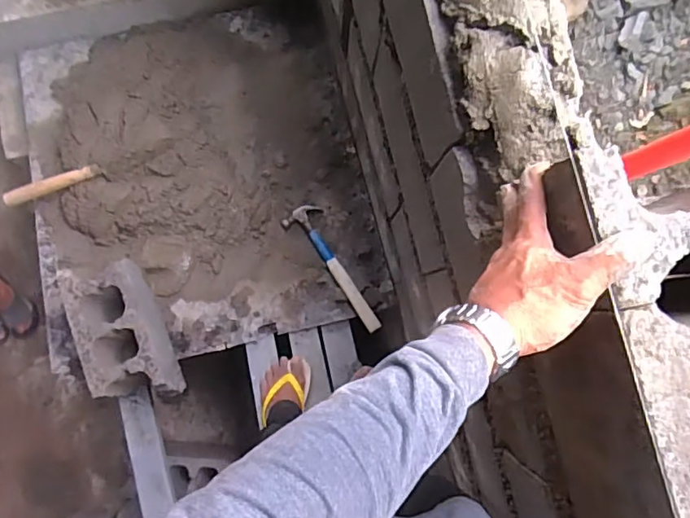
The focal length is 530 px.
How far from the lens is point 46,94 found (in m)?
1.602

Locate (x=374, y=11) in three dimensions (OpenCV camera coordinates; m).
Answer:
(0.050, -0.417, 0.903)

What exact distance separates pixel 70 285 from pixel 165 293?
257mm

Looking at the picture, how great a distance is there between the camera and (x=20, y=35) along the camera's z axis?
166.0 cm

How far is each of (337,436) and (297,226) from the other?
1.191 metres

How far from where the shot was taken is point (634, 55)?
7.905 ft

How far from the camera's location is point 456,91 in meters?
0.617

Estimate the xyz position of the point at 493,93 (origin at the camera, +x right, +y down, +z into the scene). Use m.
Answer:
(0.157, -0.176, 0.572)

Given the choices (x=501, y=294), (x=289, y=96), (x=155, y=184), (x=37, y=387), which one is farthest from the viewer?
(x=37, y=387)

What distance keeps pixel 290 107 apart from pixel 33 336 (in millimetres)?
1565

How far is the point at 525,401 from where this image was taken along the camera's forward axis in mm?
611

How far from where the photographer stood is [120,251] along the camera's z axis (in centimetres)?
147.7

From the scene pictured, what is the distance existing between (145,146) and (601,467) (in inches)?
53.04

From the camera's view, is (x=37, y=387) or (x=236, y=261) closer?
(x=236, y=261)

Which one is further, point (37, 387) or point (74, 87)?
point (37, 387)

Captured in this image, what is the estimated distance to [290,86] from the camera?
64.15 inches

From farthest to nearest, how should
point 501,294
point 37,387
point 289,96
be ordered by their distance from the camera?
point 37,387 > point 289,96 > point 501,294

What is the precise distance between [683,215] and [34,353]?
99.11 inches

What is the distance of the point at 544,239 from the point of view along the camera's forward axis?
1.359 feet

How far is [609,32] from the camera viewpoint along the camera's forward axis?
7.967 ft

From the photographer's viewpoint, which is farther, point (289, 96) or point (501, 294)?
point (289, 96)

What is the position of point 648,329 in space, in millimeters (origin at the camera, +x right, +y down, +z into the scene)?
(210, 49, 376)

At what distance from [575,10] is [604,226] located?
249.1 centimetres
